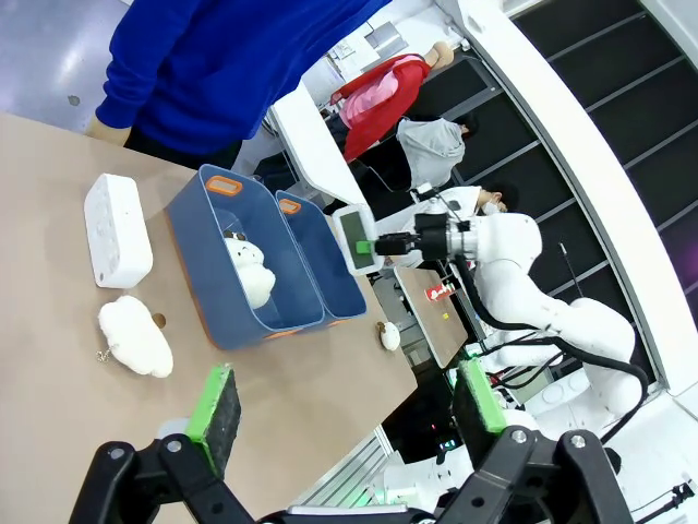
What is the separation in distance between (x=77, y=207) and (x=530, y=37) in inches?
166.11

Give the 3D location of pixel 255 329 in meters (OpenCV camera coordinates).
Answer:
(-0.120, 0.079, 0.499)

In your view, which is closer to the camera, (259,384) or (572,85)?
(259,384)

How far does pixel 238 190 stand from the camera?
671 millimetres

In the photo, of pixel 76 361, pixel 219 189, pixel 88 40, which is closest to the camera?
pixel 76 361

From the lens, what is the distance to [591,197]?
321.1 cm

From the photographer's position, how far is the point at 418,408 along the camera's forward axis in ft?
7.678

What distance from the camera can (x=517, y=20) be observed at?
3.256m

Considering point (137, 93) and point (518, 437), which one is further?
point (137, 93)

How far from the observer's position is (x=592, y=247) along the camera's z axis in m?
3.397

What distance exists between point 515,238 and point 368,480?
2.258 ft

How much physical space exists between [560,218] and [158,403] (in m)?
3.922

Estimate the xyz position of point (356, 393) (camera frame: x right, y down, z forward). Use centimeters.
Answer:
(1.6, 26.5, 80.9)

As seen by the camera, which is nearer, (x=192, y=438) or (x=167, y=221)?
(x=192, y=438)

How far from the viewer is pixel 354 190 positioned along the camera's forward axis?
67.14 inches

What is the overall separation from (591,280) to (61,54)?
457.4 centimetres

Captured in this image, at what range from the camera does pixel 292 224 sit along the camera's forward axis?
2.963ft

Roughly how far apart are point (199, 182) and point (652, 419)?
4031 mm

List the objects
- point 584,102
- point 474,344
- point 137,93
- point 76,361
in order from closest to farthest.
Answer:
point 76,361, point 137,93, point 474,344, point 584,102

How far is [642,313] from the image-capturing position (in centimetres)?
309.3

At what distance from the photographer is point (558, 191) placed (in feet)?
11.446

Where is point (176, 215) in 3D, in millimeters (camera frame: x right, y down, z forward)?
(-263, -80, 562)

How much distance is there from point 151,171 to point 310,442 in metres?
0.514
